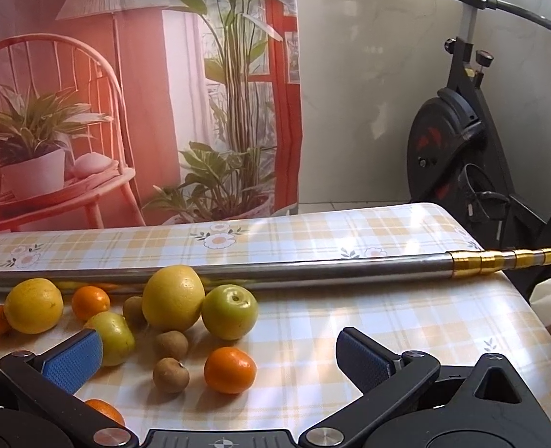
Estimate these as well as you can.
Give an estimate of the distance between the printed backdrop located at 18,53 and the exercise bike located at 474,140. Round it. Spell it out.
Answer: one hundred ten centimetres
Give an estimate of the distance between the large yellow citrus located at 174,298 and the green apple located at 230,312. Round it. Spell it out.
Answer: five centimetres
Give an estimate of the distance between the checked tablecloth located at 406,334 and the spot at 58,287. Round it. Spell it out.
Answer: thirty-five centimetres
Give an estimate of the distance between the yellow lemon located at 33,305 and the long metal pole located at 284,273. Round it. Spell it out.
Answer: twenty-four centimetres
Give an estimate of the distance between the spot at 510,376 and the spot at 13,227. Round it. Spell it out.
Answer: eighty-one centimetres
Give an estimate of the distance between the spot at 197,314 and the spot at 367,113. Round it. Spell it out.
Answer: one hundred twenty-five centimetres
